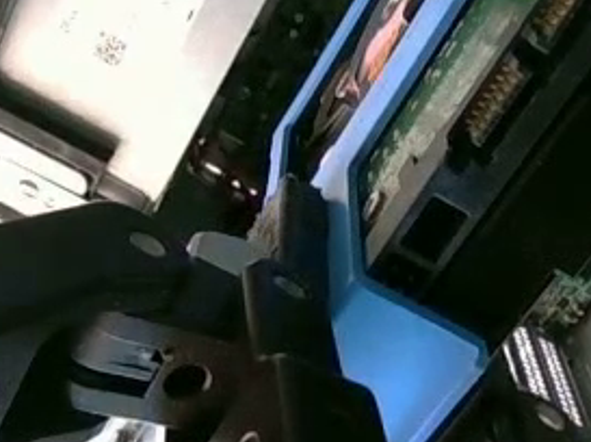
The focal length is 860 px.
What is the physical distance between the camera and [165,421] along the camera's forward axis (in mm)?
107

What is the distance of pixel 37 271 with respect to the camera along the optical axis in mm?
95

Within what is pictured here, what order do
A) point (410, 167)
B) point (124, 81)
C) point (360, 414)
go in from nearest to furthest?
point (360, 414) → point (410, 167) → point (124, 81)

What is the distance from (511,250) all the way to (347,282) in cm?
2.5

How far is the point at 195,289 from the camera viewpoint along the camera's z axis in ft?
0.37

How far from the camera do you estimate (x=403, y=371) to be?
0.13m

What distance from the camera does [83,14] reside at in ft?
1.03

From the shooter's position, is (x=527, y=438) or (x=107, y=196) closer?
(x=527, y=438)

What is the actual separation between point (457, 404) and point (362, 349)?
0.02 m

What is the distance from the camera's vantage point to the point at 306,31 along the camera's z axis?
1.485 ft

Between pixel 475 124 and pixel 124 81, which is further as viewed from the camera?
pixel 124 81

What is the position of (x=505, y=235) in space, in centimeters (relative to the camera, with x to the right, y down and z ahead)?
(3.0, 0.2, 12.5)

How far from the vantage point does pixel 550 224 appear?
0.12 m

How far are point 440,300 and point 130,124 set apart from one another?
223 millimetres

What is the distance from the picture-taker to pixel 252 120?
47.2 centimetres

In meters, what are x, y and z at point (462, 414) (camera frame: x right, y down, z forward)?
(0.026, 0.030, 0.128)

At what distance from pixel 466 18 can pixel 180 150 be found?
202 millimetres

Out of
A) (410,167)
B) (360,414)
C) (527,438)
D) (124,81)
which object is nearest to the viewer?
(360,414)

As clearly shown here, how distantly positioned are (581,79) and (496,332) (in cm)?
3.9

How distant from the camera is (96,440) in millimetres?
573

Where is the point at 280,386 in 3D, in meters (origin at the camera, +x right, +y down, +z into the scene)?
(-0.002, 0.018, 0.090)

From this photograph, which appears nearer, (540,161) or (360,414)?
(360,414)

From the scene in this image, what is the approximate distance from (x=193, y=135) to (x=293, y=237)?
0.20m
